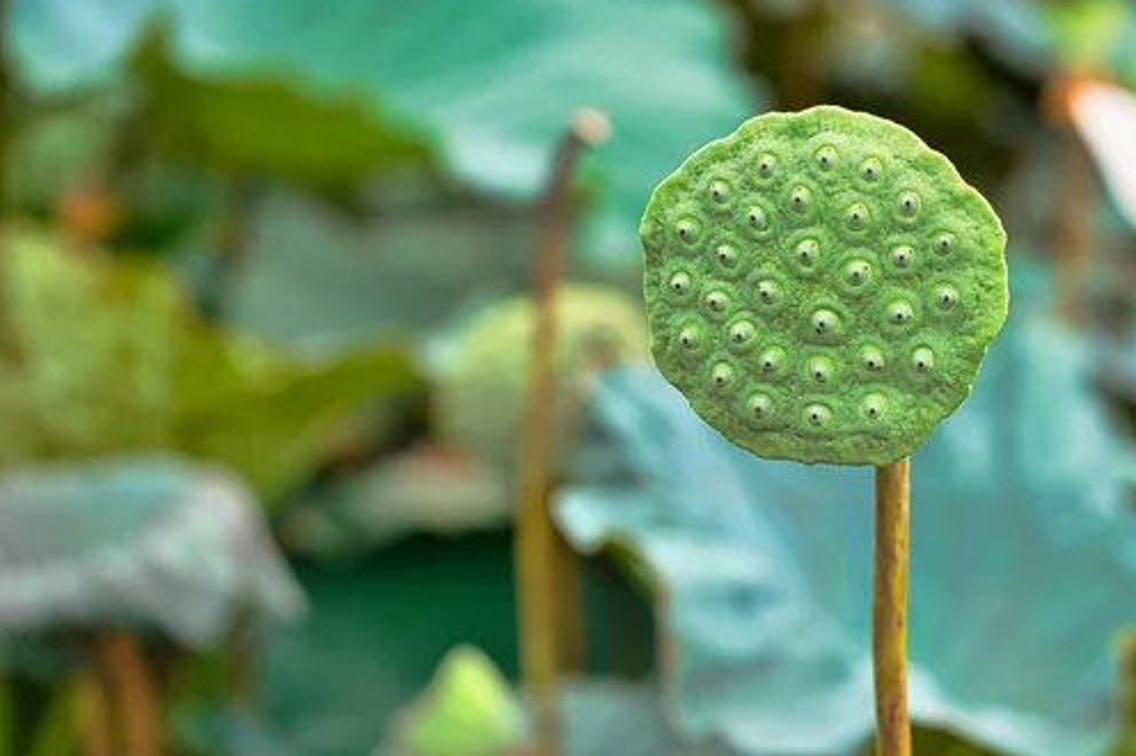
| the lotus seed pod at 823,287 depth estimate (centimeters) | 68.0 |
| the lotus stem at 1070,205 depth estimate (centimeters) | 154.0 |
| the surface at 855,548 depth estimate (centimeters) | 110.0 |
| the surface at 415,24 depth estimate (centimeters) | 169.9 |
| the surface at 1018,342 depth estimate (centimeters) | 117.0 |
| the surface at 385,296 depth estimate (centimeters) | 177.3 |
